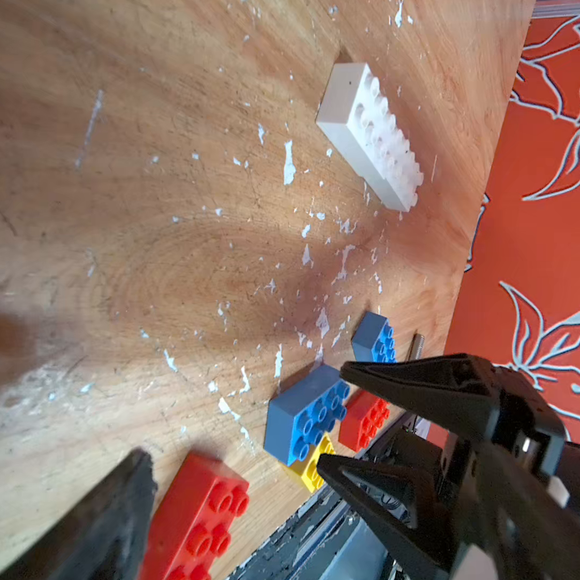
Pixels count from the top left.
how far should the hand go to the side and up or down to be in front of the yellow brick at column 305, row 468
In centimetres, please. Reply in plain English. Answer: To line the gripper up with the yellow brick at column 305, row 468, it should move 0.2 centimetres to the right and 12.4 centimetres down.
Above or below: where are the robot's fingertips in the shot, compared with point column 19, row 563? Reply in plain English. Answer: In the shot, the robot's fingertips are above point column 19, row 563.
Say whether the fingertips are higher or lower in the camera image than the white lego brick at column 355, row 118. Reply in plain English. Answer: In the camera image, the fingertips appear lower than the white lego brick at column 355, row 118.
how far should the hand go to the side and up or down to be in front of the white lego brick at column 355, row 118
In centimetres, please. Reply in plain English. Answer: To line the gripper up with the white lego brick at column 355, row 118, it should move 2.7 centimetres to the right and 6.7 centimetres up.
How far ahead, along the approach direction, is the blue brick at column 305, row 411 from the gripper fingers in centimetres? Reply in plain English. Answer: The fingertips would draw even with the blue brick at column 305, row 411 after a forward move of 8.8 centimetres.
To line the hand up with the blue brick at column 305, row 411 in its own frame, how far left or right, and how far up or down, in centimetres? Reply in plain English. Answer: To line the gripper up with the blue brick at column 305, row 411 in its own frame, it should move 0.2 centimetres to the right and 7.8 centimetres down.
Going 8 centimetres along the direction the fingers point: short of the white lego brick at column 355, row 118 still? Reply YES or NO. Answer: YES
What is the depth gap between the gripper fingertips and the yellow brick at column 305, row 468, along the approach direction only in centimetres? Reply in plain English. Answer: The gripper's remaining advance to be level with the yellow brick at column 305, row 468 is 8.7 centimetres.
